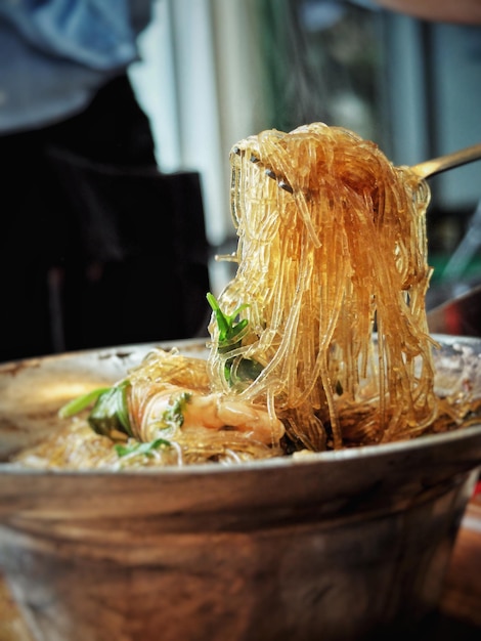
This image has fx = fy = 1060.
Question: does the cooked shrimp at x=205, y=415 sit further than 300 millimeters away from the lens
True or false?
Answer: true

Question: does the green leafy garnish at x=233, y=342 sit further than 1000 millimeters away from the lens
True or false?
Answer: false

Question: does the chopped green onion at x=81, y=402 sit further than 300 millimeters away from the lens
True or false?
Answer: true

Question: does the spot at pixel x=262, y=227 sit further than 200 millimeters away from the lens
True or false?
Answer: true

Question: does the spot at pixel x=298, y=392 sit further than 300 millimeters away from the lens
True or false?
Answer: true

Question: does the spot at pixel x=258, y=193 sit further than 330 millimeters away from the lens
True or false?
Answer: true

